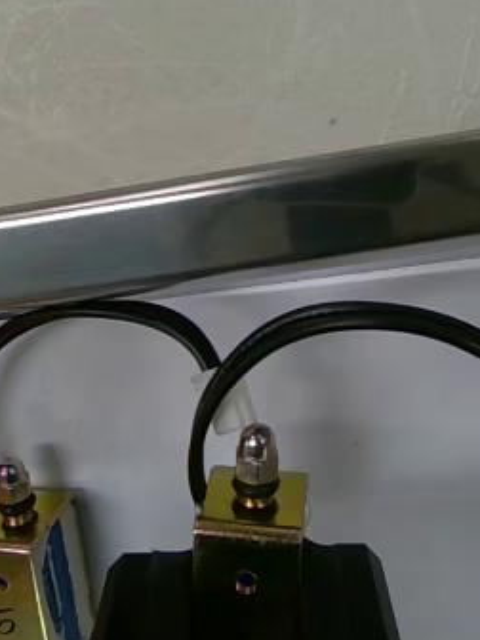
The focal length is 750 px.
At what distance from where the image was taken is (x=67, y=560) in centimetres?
13.1

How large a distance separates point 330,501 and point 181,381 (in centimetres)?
3.2

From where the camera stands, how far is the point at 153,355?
0.409 ft

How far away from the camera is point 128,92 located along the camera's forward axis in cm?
11.6

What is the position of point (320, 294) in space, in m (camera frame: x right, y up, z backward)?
(0.013, 0.004, -0.119)

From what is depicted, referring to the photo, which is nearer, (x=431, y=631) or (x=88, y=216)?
(x=88, y=216)

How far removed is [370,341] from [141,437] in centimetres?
4.1

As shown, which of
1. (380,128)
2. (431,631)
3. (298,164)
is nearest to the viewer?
(298,164)

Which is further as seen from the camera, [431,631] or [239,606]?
[431,631]

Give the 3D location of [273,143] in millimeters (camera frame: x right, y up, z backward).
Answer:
(5, 28, -115)

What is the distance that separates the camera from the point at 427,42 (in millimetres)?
109

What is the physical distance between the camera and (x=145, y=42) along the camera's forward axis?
11.3cm

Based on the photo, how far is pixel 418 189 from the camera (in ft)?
0.280

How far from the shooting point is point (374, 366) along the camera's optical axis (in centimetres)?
12.2

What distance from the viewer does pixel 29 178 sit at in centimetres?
12.1

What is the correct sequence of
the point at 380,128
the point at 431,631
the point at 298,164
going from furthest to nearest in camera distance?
the point at 431,631, the point at 380,128, the point at 298,164

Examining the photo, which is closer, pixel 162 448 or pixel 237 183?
pixel 237 183

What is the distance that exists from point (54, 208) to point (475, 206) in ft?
0.164

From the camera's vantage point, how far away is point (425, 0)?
0.107m

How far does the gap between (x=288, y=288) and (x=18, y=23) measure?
60 millimetres

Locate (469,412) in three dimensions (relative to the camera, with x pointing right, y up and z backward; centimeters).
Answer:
(3.7, -1.5, -12.2)
